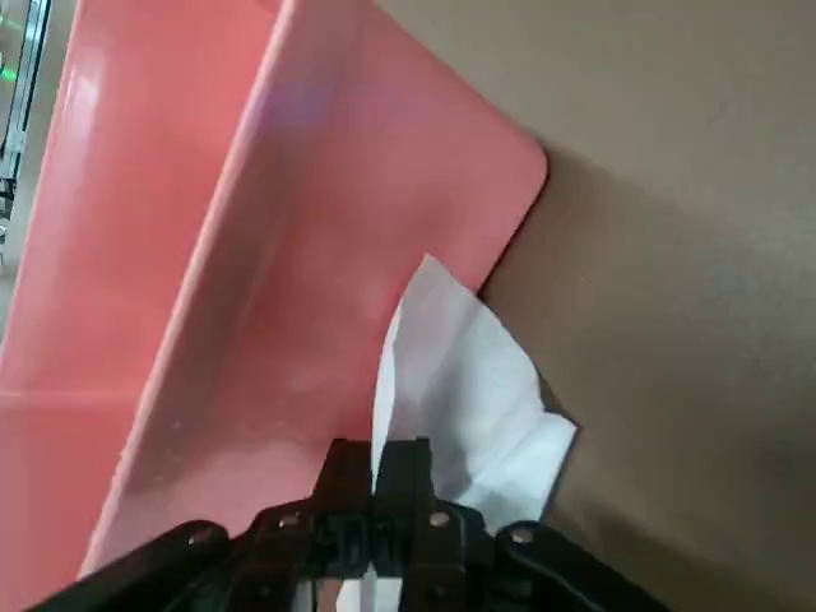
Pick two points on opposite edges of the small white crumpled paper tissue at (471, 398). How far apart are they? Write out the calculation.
Physical size: about 6.1 cm
Endpoints: (381, 359), (569, 442)
Apparent size = sqrt((569 - 381)^2 + (442 - 359)^2) = 206 px
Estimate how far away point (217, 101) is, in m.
0.30
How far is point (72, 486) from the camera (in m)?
0.31
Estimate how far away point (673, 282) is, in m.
0.13
